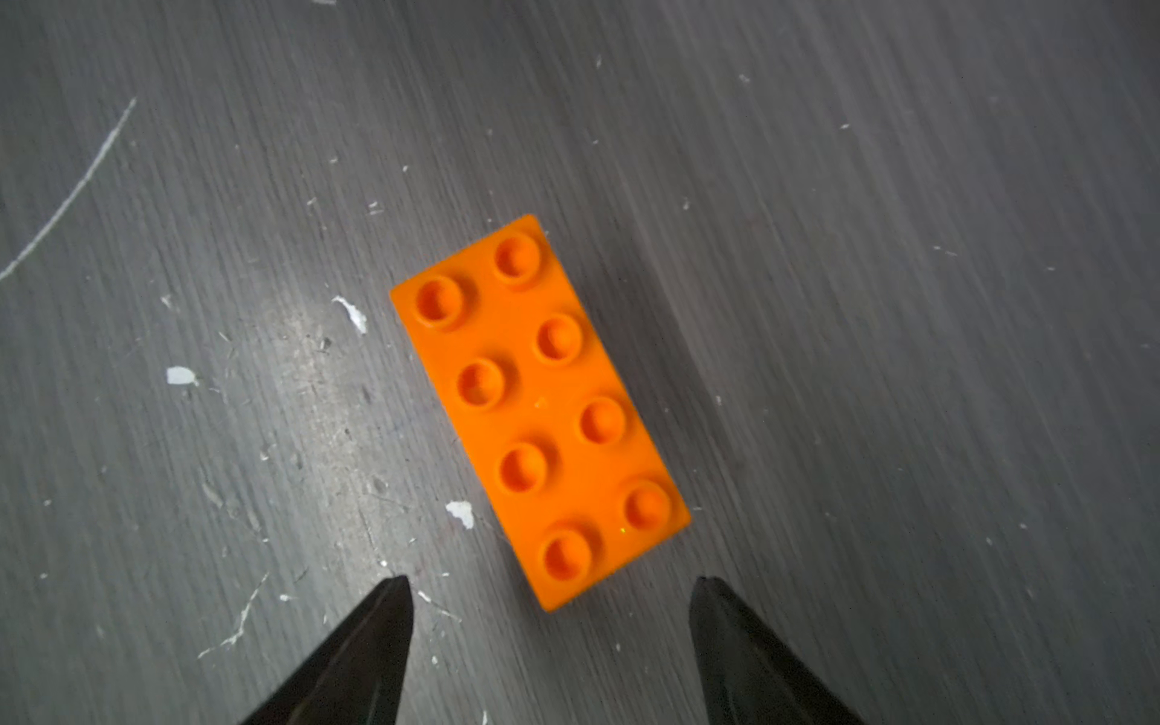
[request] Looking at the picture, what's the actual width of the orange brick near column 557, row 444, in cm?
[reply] around 3.1 centimetres
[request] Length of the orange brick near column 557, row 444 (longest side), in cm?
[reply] around 6.3 centimetres
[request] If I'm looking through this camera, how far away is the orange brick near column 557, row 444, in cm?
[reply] around 7.6 centimetres
